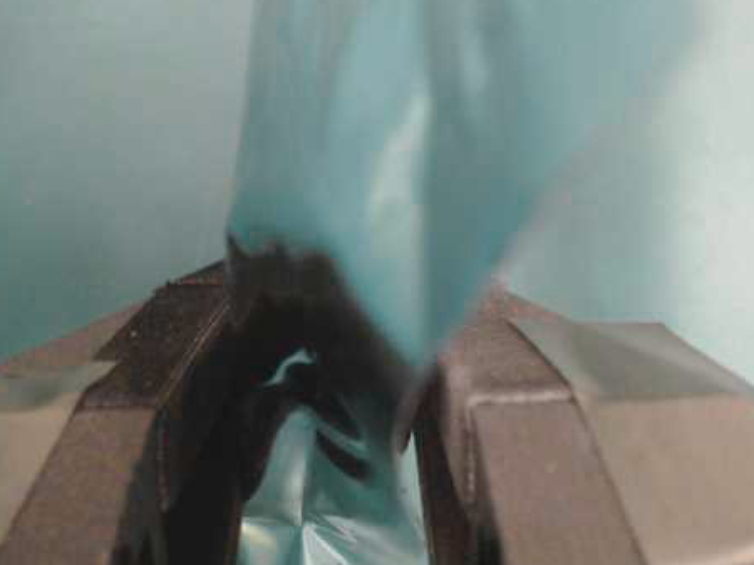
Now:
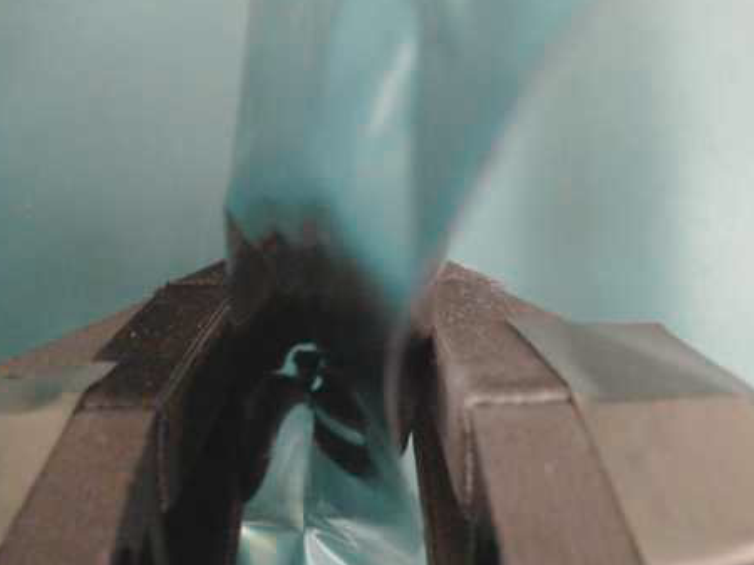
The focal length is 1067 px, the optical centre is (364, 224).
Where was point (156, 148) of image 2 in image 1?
[155, 149]
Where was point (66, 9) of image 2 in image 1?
[65, 11]
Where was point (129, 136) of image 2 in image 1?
[128, 137]
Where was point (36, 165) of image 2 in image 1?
[35, 165]
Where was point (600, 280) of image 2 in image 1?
[596, 280]
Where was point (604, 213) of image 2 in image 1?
[599, 214]
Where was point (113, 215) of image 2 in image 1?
[112, 215]
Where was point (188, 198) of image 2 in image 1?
[187, 198]
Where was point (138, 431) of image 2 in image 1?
on the gripper
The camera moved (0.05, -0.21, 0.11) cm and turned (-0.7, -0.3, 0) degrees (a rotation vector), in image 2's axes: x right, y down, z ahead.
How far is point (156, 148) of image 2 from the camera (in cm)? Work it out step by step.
Match in image 1: (155, 149)
Lens distortion: small
With the camera's turn undone = (155, 149) rotated by (0.7, 0.3, 0) degrees = (161, 136)
Parallax in y = 136 - 148 = -12 px
Pixels from centre = 136 - 224 = -88 px
Depth = (focal length × move down - pixels from centre × move ahead) / parallax = (1067 × (-0.21) - (-88) × 0.11) / (-12) = (-224.07 - (-9.68)) / (-12) = -214.39 / (-12) = 17.9 cm
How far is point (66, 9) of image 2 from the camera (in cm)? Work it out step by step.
Match in image 1: (65, 11)
Lens distortion: small
With the camera's turn undone = (65, 11) rotated by (0.7, 0.3, 0) degrees = (70, -2)
Parallax in y = -2 - 9 = -11 px
Pixels from centre = -2 - 224 = -226 px
Depth = (focal length × move down - pixels from centre × move ahead) / parallax = (1067 × (-0.21) - (-226) × 0.11) / (-11) = (-224.07 - (-24.86)) / (-11) = -199.21 / (-11) = 18.1 cm
